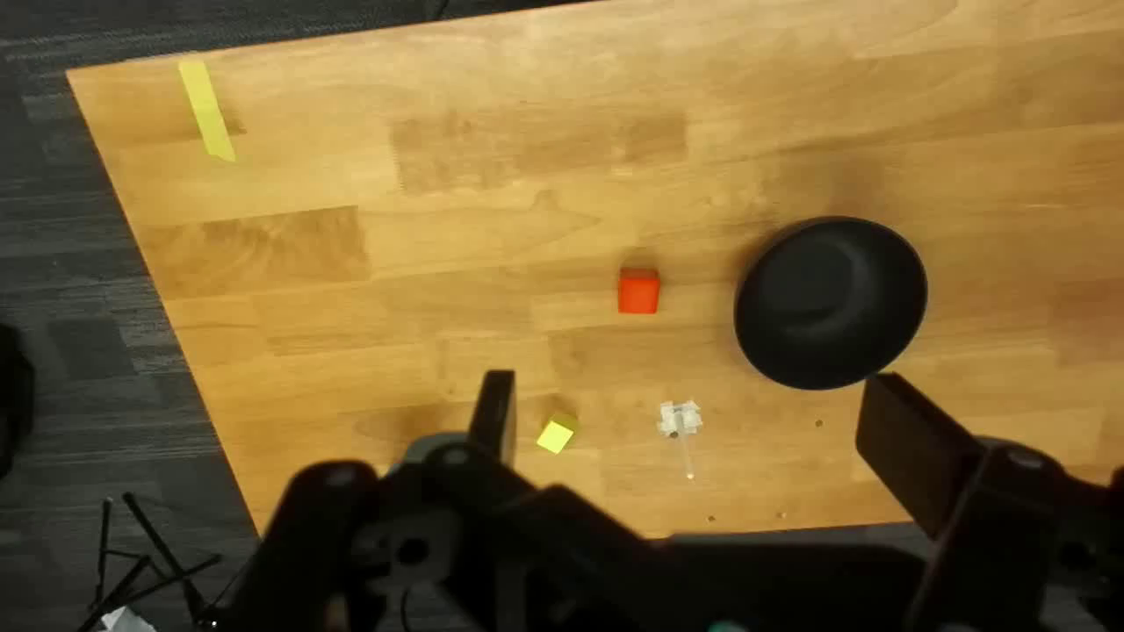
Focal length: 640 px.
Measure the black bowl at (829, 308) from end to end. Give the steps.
Physical size ≈ 17.2 cm
Edges: (774, 379), (887, 228)
Size in pixels = √((887 - 774)² + (379 - 228)²) = 189 px
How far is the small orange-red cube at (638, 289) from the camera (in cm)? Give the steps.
Physical size ≈ 4.2 cm
Edges: (637, 312), (639, 269)
Size in pixels = √((639 - 637)² + (312 - 269)²) = 43 px
Depth = focal length · physical size / size in pixels = 640 · 4.2 / 43 = 62.5 cm
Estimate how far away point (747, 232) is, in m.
0.62
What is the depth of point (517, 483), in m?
0.10
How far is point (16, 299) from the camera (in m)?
1.53
